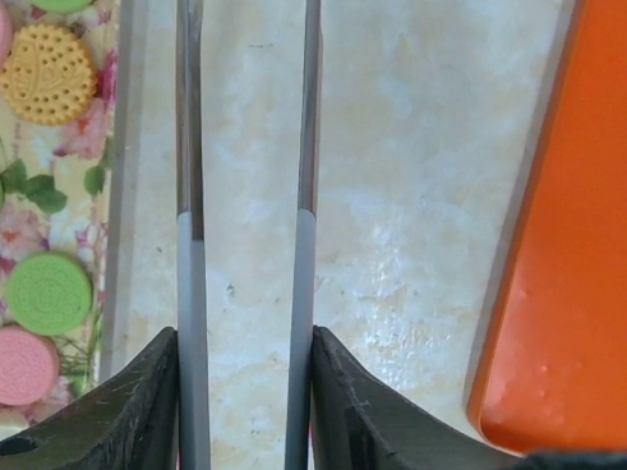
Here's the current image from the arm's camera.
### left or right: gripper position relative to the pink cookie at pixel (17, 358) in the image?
Right

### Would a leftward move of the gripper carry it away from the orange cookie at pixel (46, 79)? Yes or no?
No

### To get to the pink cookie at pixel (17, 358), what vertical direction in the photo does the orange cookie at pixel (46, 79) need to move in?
Down

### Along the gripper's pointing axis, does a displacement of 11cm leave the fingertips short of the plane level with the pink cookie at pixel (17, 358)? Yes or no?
No

